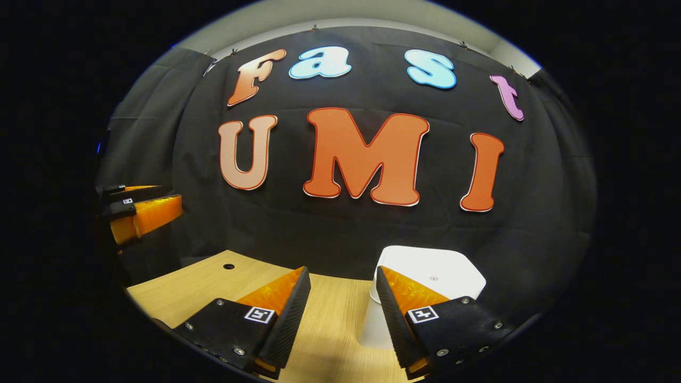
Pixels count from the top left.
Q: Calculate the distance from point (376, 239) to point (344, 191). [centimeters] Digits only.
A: 19.7
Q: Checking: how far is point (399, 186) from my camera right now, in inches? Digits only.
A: 17.8
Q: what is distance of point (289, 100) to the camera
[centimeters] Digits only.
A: 43.7
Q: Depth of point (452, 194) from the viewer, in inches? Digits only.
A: 17.1
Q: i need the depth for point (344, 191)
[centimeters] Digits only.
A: 48.0
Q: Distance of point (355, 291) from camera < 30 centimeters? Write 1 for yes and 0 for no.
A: 0
